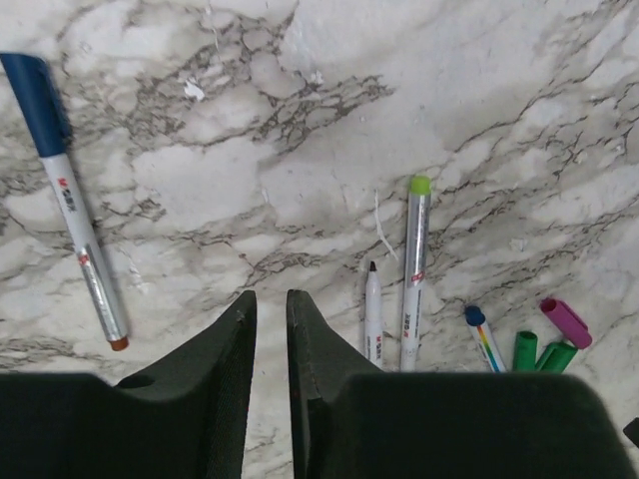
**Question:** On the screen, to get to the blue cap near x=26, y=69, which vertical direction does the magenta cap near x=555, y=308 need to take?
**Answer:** up

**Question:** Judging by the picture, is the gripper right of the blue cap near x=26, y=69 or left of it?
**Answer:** right

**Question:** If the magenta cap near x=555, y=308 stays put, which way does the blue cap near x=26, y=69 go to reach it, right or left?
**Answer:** right

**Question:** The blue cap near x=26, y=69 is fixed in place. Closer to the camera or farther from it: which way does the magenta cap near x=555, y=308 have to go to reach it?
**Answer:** closer

